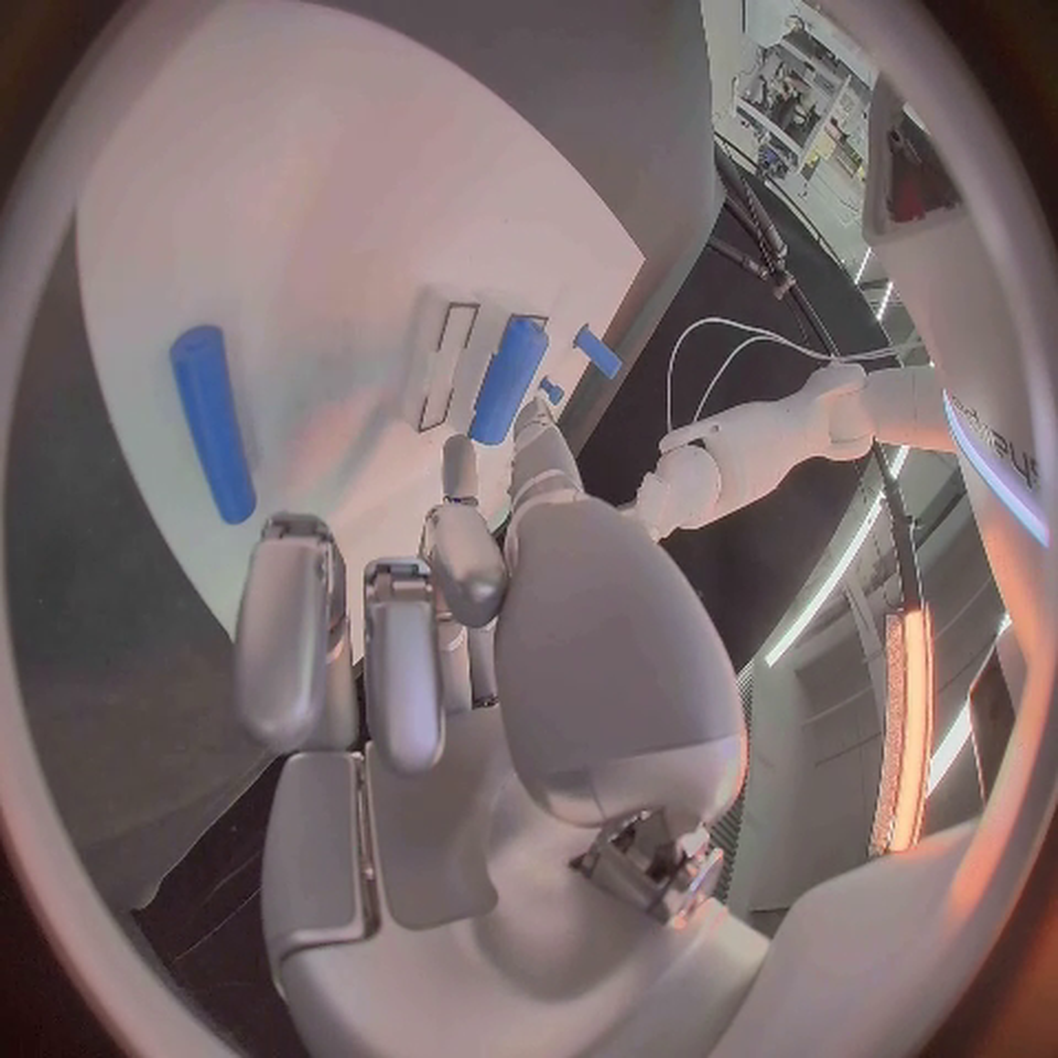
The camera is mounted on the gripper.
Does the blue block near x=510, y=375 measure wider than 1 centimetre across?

yes

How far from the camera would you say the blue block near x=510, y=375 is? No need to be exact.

15 centimetres

